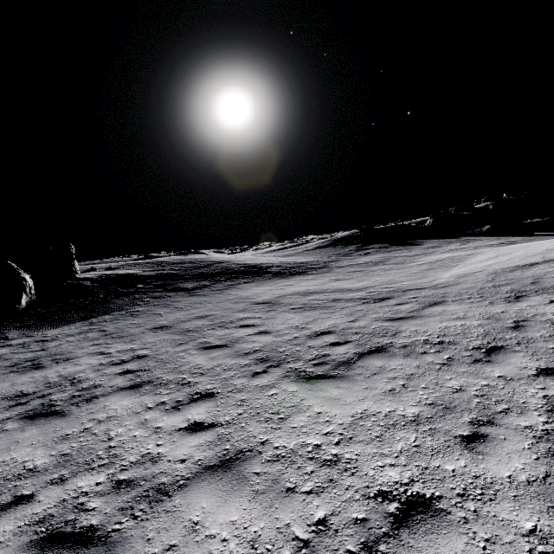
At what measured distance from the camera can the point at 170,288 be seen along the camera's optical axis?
1983 cm

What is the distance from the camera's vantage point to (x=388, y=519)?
2.59m

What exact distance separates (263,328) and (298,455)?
6.28 m

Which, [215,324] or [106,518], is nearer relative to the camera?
[106,518]

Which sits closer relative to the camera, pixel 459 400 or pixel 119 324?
pixel 459 400

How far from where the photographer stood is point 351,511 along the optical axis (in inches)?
108

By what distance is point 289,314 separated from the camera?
1114 centimetres

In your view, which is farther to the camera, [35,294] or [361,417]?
[35,294]

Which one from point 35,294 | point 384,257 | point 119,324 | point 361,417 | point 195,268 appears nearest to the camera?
point 361,417

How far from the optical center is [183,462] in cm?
383

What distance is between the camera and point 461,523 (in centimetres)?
245

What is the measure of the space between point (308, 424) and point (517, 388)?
3207 millimetres

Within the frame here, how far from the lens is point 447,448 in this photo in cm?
330

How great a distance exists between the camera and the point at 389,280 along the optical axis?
14.6 metres

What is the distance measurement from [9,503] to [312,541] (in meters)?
4.00

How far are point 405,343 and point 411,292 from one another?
229 inches

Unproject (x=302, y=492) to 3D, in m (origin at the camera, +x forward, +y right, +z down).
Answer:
(3.04, 0.28, 2.36)

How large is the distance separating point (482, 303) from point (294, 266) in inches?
662

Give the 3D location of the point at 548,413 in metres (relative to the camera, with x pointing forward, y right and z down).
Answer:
(3.60, 3.53, 1.77)

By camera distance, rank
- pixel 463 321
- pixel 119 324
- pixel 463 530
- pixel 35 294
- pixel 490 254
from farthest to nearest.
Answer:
pixel 35 294 > pixel 490 254 > pixel 119 324 > pixel 463 321 > pixel 463 530

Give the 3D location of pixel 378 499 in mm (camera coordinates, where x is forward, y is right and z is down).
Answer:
(2803, 1029, 2255)

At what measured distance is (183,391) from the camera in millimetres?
6027

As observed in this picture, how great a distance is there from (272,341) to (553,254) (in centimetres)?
1253
